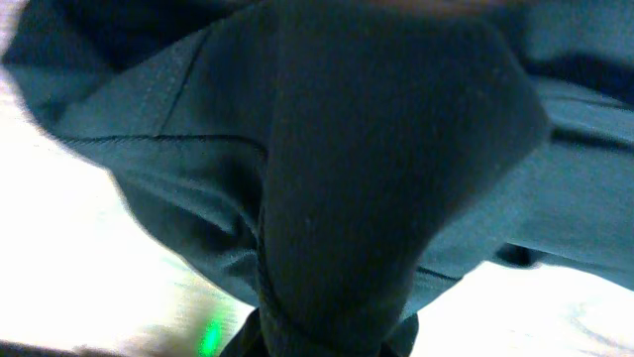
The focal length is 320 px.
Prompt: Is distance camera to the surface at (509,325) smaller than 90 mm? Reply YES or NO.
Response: NO

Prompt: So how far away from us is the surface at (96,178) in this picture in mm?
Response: Somewhere near 171 mm.

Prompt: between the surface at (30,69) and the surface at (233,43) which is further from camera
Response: The surface at (30,69) is farther.

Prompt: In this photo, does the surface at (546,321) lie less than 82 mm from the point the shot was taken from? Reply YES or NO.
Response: NO

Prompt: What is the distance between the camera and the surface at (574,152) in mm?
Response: That's 118 mm.

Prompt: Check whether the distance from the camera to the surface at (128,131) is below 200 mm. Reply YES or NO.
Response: YES

